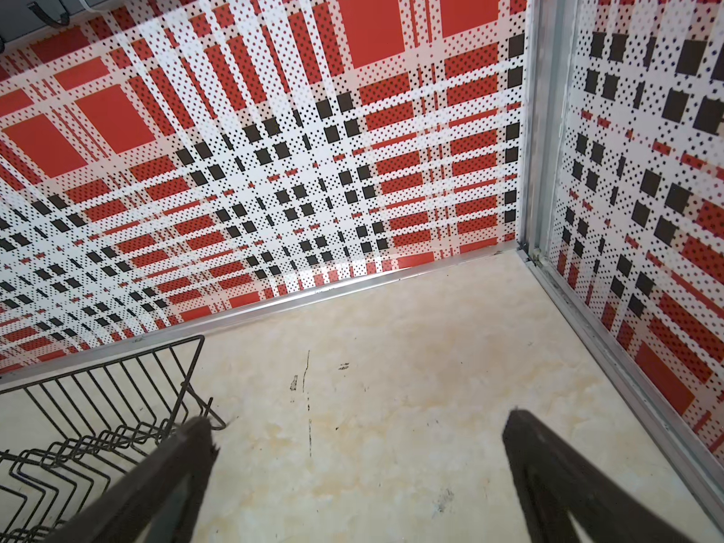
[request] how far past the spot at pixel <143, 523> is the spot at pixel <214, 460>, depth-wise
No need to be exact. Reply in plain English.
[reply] About 32 centimetres further away.
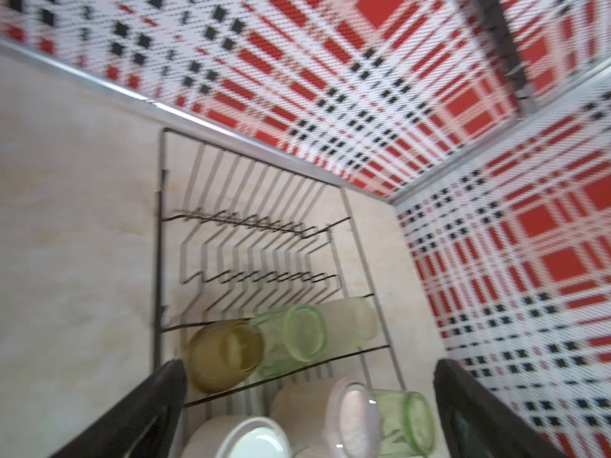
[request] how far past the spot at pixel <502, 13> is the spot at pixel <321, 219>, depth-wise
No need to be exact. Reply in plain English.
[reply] About 21 centimetres further away.
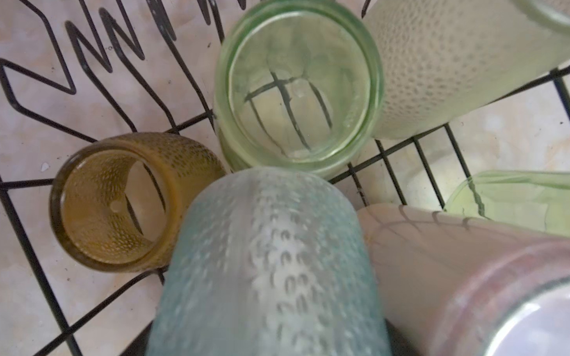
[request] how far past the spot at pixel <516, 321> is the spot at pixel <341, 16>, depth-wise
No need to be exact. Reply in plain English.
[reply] About 3 centimetres further away.
